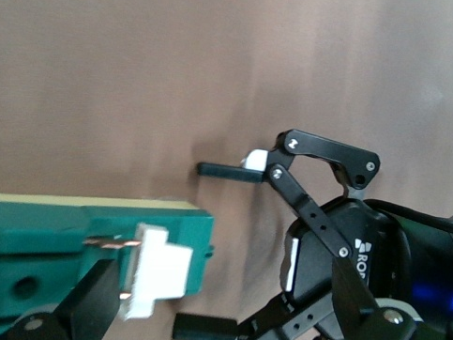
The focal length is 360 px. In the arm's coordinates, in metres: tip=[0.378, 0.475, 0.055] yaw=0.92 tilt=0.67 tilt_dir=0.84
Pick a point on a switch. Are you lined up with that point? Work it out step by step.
Switch: at (161, 267)
Where the gripper would land if it went straight down: (190, 239)
Error right in the picture ≈ -0.024 m
Error up in the picture ≈ 0.000 m
Picture right, in the arm's axes = (cos(yaw), sin(yaw)) = (cos(0.92), sin(0.92)) = (0.606, 0.796)
Picture up, in the arm's axes = (-sin(yaw), cos(yaw)) = (-0.796, 0.606)
Move = error right × picture right + error up × picture up = -0.024 × (0.606, 0.796) + 0.000 × (-0.796, 0.606) = (-0.015, -0.019) m
Target = tip + move = (0.378, 0.475) + (-0.015, -0.019) = (0.363, 0.456) m
Distance to move = √((-0.015)² + (-0.019)²) = 0.024 m
Lined up (within 0.02 m)? 0.024 ≥ 0.02, so no
